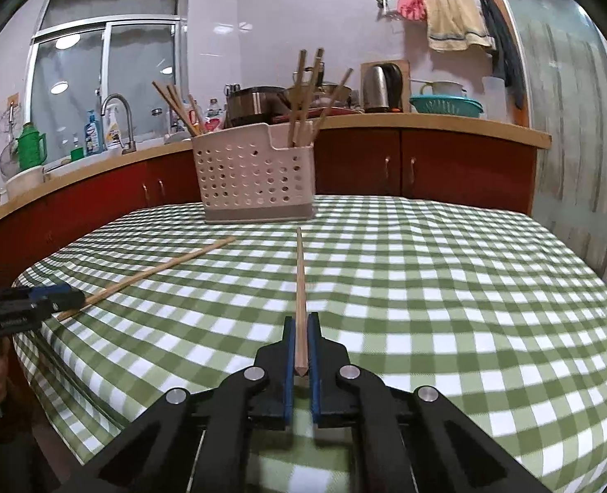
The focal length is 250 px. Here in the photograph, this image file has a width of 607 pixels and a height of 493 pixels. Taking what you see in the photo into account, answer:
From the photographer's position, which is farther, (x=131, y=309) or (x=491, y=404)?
(x=131, y=309)

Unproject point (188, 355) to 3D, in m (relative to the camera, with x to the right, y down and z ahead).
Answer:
(-0.073, 0.068, 0.137)

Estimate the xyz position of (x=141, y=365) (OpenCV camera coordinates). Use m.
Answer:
(-0.104, 0.074, 0.124)

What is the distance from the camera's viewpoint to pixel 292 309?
17.3 centimetres

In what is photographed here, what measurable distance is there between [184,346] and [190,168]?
0.913m

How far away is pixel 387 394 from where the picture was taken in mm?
60

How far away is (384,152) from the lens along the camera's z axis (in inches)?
25.15

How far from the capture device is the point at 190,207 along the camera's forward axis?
548 mm

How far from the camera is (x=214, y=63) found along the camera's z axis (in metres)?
1.349

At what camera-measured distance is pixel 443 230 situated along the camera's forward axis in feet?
0.975

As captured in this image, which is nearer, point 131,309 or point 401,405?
point 401,405

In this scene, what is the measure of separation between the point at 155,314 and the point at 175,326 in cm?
3.1

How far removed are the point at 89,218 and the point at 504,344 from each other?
0.982 m

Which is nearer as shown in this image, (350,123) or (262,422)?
(262,422)

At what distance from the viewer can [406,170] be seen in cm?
62.0

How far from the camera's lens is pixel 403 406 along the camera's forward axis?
0.197ft

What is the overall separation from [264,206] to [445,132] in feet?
1.611

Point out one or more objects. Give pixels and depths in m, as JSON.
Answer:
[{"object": "holder", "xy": [253, 177], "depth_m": 0.350}]
